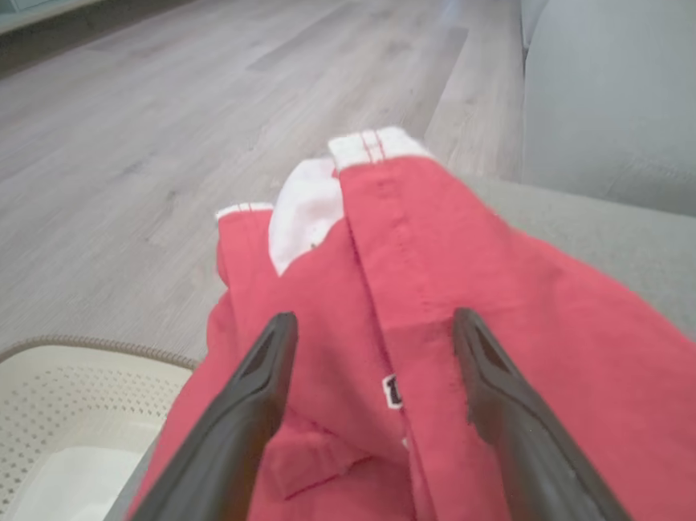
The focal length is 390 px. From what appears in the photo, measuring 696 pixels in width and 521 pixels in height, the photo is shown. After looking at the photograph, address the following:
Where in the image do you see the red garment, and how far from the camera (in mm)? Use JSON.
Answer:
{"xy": [541, 321], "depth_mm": 100}

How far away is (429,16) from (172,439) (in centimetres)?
244.1

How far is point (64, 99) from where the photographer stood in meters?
1.317

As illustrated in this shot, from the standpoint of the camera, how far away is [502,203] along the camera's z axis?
0.290 metres

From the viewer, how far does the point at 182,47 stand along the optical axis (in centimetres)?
167.6

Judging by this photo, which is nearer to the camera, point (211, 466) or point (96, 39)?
point (211, 466)

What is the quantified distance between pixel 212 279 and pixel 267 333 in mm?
684

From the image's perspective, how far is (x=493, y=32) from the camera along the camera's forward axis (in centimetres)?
194.5

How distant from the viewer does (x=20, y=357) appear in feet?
1.502

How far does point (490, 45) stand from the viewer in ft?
5.875

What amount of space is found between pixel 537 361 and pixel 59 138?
4.560ft

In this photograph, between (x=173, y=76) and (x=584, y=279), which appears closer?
(x=584, y=279)

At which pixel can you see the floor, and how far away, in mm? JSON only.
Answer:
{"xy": [99, 143], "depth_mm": 1104}

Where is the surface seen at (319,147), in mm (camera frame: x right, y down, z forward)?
(-76, -306, 1091)

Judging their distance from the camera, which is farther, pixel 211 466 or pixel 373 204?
pixel 373 204

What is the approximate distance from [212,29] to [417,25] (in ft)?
3.185

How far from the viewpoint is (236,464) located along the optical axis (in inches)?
2.62

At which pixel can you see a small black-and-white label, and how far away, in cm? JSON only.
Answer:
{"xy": [390, 390], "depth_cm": 9.7}

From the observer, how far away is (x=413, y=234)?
114 millimetres

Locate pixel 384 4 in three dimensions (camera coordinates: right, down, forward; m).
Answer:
(0.207, -1.452, 2.286)
